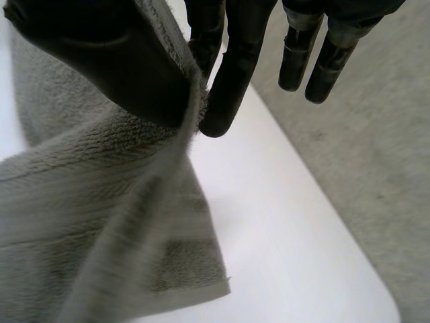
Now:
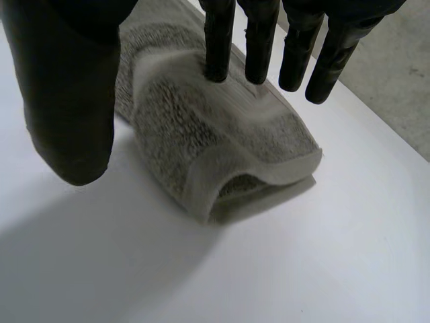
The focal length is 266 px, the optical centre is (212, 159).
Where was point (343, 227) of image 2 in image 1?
out of view
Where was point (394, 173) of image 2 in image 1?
[335, 290]
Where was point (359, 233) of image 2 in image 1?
out of view
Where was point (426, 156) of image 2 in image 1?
[382, 276]
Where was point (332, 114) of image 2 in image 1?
[293, 220]
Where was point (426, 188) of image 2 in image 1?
[366, 310]
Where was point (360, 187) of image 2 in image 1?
[290, 297]
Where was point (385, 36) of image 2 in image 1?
[361, 160]
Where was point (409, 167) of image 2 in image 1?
[356, 285]
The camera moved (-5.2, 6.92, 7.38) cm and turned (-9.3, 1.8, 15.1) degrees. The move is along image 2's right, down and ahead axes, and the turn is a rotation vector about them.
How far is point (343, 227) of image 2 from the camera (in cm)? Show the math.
Match in image 1: out of view, so can't triangulate
Depth ≈ 30.0 cm
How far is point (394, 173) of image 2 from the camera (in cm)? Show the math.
Match in image 1: (335, 290)
Lens distortion: small
Without the rotation = (335, 290) rotated by (9.3, -1.8, -15.1) degrees = (341, 207)
Parallax in x = 341 - 394 = -53 px
Pixels from centre = 341 - 212 = 129 px
Depth = (focal length × move right - pixels from centre × move ahead) / parallax = (266 × (-5.2) - 129 × 7.38) / (-53) = (-1383.2 - 952.02) / (-53) = -2335.22 / (-53) = 44.1 cm
